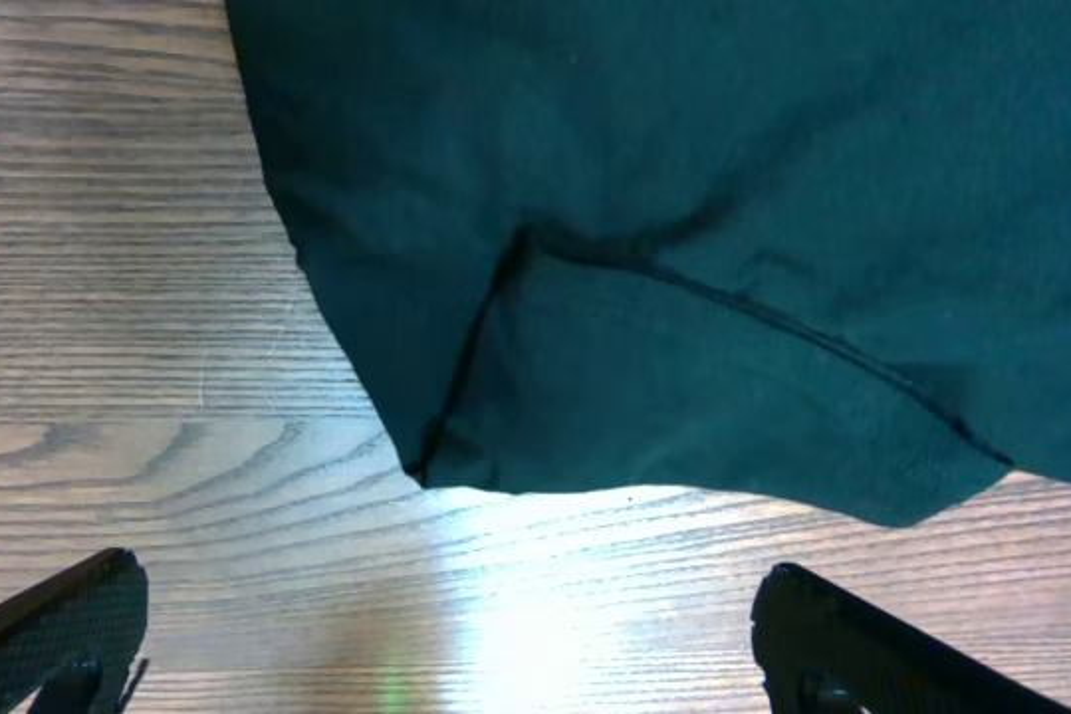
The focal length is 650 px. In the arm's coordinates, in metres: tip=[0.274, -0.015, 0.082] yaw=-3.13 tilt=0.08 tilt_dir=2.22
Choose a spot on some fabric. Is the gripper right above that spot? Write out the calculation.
Fabric: at (687, 225)
Going straight down, the gripper lands at: (436, 315)
Offset right in the picture ≈ 0.063 m
Offset up in the picture ≈ 0.024 m
Picture right, in the arm's axes = (cos(yaw), sin(yaw)) = (cos(-3.13), sin(-3.13)) = (-1.000, -0.012)
Picture up, in the arm's axes = (-sin(yaw), cos(yaw)) = (0.012, -1.000)
Move = offset right × picture right + offset up × picture up = 0.063 × (-1.000, -0.012) + 0.024 × (0.012, -1.000) = (-0.063, -0.025) m
New position = tip + move = (0.274, -0.015) + (-0.063, -0.025) = (0.211, -0.040) m
Length of the move = √((-0.063)² + (-0.025)²) = 0.068 m
Lined up (within 0.02 m)? 0.068 ≥ 0.02, so no
